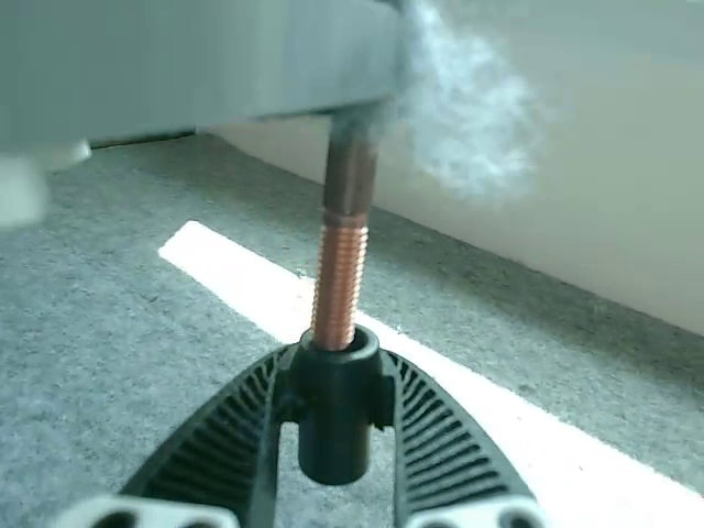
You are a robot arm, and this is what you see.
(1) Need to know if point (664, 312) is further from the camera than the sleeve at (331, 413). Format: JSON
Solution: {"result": true}
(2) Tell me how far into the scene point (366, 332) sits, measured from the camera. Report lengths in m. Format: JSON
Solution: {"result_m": 0.120}
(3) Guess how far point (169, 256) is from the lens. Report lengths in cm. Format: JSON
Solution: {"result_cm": 43.0}
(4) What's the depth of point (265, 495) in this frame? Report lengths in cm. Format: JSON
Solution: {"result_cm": 8.3}
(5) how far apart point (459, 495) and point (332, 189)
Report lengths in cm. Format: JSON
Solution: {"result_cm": 6.1}
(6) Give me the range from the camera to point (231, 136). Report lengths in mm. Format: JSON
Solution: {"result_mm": 710}
